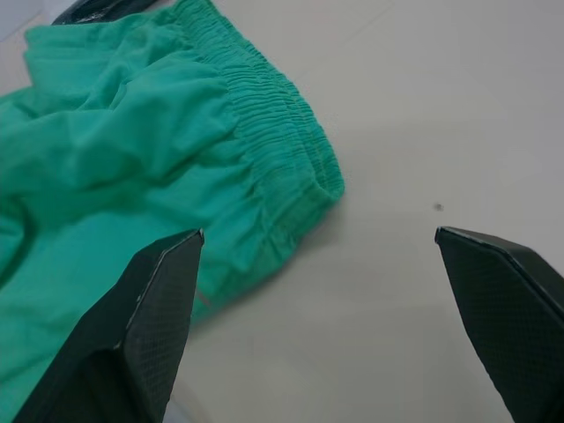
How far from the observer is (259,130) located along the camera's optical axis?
0.149m

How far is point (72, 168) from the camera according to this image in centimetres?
16.2

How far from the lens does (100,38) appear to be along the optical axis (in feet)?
0.753

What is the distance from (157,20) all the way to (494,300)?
246 mm

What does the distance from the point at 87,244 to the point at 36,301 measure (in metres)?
0.033

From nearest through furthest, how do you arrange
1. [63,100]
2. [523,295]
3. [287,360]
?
[523,295]
[287,360]
[63,100]

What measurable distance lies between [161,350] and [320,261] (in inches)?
3.65

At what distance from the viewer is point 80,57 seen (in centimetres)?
22.0

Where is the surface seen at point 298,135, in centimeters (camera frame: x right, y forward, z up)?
(0.7, 14.7, 3.3)

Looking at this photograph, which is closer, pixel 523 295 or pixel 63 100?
pixel 523 295

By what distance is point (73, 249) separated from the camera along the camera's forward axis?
168 millimetres

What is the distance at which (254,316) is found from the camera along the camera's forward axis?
0.493ft

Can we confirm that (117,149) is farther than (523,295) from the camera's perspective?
Yes

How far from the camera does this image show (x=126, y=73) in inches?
7.58

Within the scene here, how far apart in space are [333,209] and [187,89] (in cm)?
8.5

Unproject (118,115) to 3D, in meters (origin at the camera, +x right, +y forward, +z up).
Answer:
(-0.071, 0.150, 0.042)

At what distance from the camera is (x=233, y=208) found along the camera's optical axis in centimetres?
14.3

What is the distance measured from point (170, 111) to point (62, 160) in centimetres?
6.1

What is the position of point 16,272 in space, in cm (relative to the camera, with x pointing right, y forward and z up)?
(-14.1, 18.2, -3.2)

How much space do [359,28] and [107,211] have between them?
0.647 ft

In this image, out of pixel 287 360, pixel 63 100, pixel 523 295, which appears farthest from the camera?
pixel 63 100

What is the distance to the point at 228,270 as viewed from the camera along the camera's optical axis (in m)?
0.150

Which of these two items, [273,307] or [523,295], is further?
[273,307]
